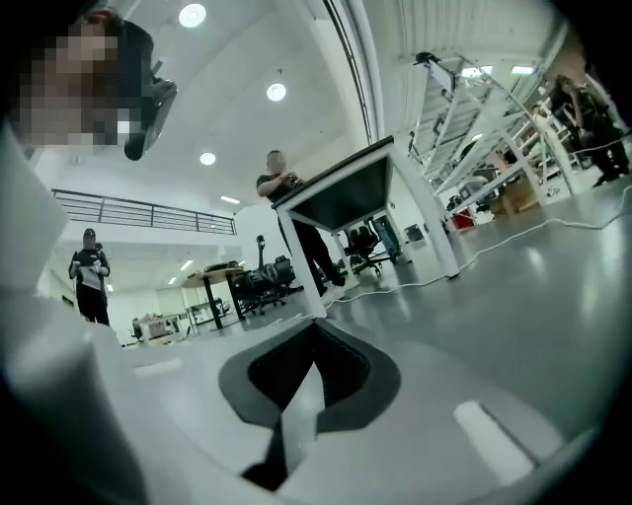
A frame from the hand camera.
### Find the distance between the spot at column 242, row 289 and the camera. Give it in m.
approx. 2.049 m

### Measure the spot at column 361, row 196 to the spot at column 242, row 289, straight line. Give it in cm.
approx. 200.6 cm

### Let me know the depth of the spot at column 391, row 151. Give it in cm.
approx. 63.5 cm

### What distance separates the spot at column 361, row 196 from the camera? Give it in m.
approx. 1.215 m

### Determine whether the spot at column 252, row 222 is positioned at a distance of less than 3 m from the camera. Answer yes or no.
no

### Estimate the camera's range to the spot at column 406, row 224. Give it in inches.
approx. 211.2 in

